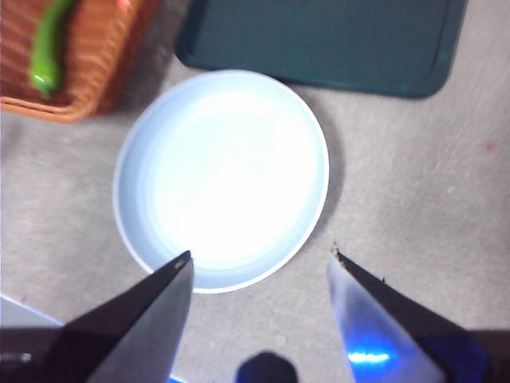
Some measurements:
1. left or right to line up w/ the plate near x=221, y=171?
left
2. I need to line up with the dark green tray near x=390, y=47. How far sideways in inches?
right by 4.5 in
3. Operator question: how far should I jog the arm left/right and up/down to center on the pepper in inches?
left by 9.1 in and up by 2.1 in
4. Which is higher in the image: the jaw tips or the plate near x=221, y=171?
the plate near x=221, y=171
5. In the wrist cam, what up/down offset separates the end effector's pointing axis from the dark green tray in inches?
up by 2.9 in
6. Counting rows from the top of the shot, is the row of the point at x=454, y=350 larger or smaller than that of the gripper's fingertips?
larger
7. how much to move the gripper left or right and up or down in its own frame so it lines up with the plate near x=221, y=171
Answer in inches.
left by 1.4 in and down by 1.3 in
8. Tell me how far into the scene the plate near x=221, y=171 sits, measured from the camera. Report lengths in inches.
13.4 in
